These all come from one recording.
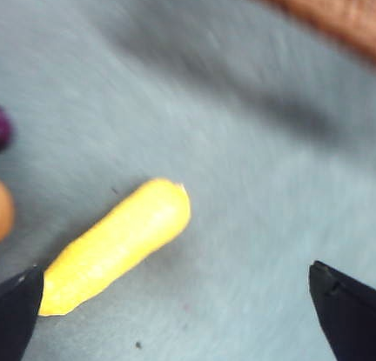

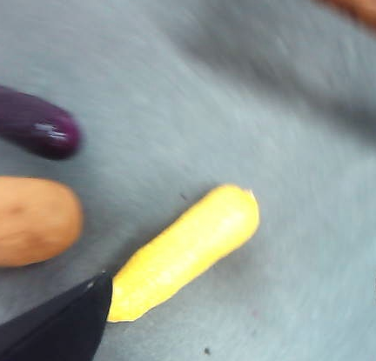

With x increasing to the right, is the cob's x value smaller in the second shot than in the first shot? no
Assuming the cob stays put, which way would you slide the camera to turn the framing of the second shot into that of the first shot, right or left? right
